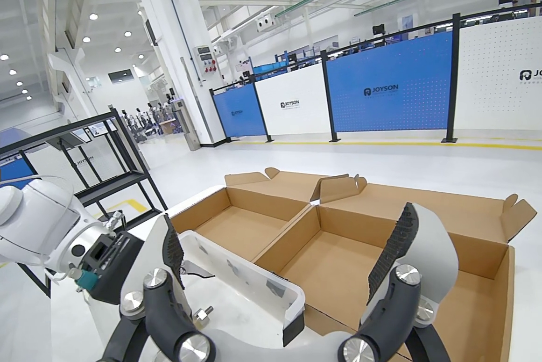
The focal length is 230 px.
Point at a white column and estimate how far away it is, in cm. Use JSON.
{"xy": [175, 15], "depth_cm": 343.0}
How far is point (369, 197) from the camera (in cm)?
51.6
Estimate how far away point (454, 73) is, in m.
2.082
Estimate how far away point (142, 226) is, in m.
0.718
